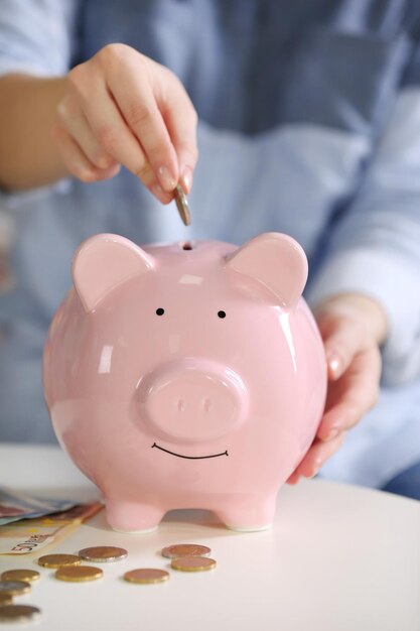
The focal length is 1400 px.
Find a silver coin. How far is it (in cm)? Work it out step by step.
Pixel: (182, 206)
Edge pixels: (177, 185), (187, 225)
Size in the image = √((187 − 177)² + (225 − 185)²) = 41 px
Physical size ≈ 2.2 cm
Depth = focal length × physical size ÷ size in the image = 1400 × 2.2 ÷ 41 = 75.1 cm
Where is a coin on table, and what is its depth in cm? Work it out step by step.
Pixel: (185, 550)
Edge pixels: (161, 551), (211, 550)
Size in the image = √((211 − 161)² + (551 − 550)²) = 50 px
Physical size ≈ 2.5 cm
Depth = focal length × physical size ÷ size in the image = 1400 × 2.5 ÷ 50 = 70.0 cm
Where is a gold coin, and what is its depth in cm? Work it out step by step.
Pixel: (103, 553)
Edge pixels: (79, 553), (127, 553)
Size in the image = 127 − 79 = 48 px
Physical size ≈ 2.4 cm
Depth = focal length × physical size ÷ size in the image = 1400 × 2.4 ÷ 48 = 70.0 cm
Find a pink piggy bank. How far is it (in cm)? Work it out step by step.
Pixel: (186, 376)
Edge pixels: (184, 243), (186, 507)
Size in the image = √((186 − 184)² + (507 − 243)²) = 264 px
Physical size ≈ 13.6 cm
Depth = focal length × physical size ÷ size in the image = 1400 × 13.6 ÷ 264 = 72.1 cm
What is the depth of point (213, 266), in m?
0.730
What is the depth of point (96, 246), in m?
0.719
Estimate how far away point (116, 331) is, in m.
0.714
